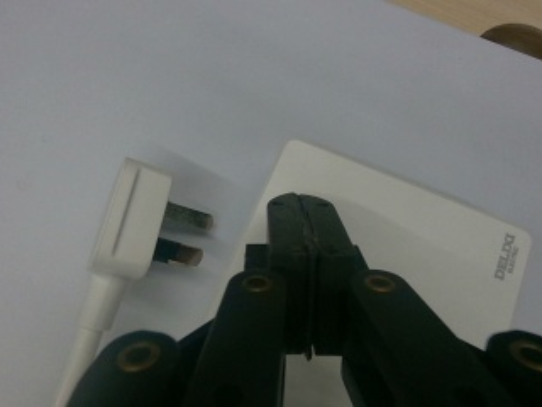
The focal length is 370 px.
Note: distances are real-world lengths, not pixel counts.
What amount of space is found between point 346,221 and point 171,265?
67 mm

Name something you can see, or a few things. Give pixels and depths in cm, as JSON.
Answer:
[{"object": "plug", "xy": [134, 223], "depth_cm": 10.8}]

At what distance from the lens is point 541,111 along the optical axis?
152 mm

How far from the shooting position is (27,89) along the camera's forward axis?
0.518 ft

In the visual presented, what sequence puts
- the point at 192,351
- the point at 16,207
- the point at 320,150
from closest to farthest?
the point at 192,351 → the point at 320,150 → the point at 16,207

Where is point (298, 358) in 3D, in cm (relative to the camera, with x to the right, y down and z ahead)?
(0.8, 4.2, 10.1)

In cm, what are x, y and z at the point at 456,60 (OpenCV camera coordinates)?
(8.0, -6.1, 15.8)

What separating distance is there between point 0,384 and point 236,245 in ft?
0.318

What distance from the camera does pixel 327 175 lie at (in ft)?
0.397

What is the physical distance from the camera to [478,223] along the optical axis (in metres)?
0.116

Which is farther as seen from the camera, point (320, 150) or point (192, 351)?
point (320, 150)

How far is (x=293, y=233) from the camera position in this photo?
0.271 feet

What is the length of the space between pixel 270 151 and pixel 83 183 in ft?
0.250

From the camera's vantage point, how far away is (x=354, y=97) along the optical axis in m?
0.155

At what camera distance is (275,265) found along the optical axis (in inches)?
3.00

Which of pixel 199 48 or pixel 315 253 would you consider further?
pixel 199 48

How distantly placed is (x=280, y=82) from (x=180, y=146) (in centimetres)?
5.0

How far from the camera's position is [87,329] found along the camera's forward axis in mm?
108
